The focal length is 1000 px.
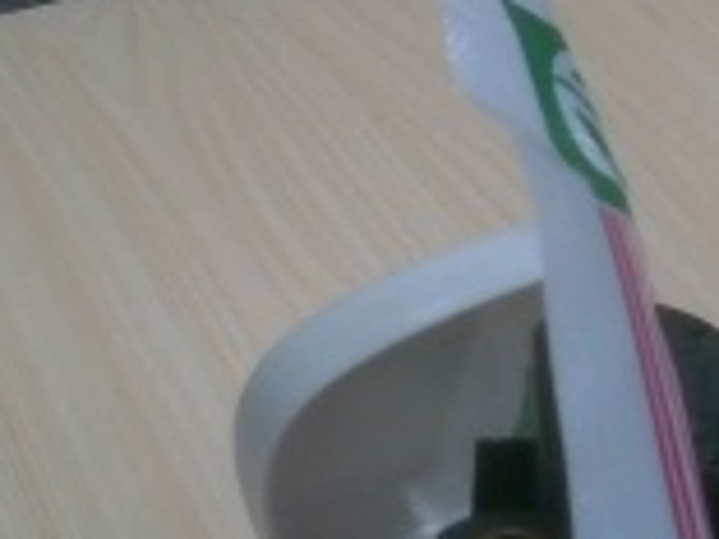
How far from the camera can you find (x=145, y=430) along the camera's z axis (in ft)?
1.109

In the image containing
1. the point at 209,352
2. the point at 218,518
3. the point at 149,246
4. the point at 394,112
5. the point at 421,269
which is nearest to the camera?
the point at 421,269

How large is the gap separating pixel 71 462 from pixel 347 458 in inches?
7.85

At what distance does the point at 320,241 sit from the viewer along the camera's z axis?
39.1 centimetres

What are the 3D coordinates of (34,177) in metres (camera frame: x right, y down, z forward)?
(-0.123, -0.035, 0.414)

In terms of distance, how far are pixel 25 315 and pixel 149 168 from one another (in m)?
0.081

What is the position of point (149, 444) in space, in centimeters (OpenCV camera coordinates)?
(-6.6, 5.7, 33.5)

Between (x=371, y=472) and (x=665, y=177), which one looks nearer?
(x=371, y=472)

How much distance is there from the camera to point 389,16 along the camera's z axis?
484 millimetres

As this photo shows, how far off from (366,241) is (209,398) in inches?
3.46

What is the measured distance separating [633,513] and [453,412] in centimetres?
8.6

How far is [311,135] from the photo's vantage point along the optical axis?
43.0 centimetres

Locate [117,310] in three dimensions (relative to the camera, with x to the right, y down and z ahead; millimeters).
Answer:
(-83, 15, 371)

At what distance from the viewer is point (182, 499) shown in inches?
12.67

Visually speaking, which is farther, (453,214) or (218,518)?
(453,214)

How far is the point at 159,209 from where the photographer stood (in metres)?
0.402

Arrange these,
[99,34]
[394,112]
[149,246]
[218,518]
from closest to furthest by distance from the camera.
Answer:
[218,518], [149,246], [394,112], [99,34]

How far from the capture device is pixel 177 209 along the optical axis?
40.2 centimetres

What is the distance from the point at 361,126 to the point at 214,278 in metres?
0.100

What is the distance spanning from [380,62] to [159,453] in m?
0.213

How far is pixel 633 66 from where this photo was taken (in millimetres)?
463

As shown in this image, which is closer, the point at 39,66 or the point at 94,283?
the point at 94,283

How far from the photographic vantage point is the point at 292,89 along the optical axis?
17.64 inches
